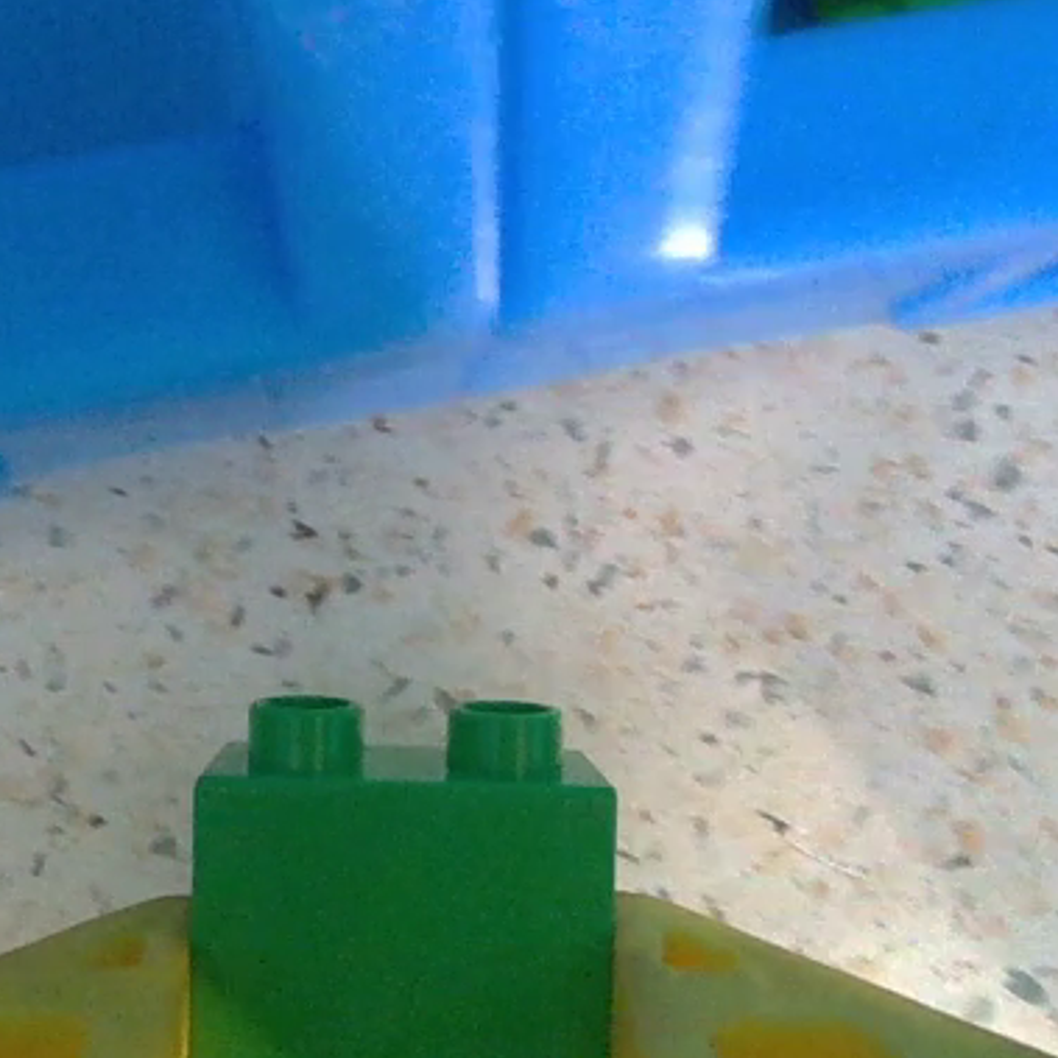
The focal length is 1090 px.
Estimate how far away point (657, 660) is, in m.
0.12
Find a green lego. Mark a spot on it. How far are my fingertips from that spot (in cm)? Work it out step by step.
Where the fingertips would meet: at (397, 961), depth ≈ 9.3 cm
Green lego: at (403, 905), depth ≈ 8.1 cm
Forward = object depth - fingertip depth = 8.1 - 9.3 = -1.2 cm
Right of the fingertips ≈ 0.0 cm
Down from the fingertips ≈ -0.9 cm
Total distance = √(forward² + right² + down²) = √((-1.2)² + 0.0² + (-0.9)²) = 1.5 cm
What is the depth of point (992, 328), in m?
0.12
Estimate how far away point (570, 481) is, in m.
0.12
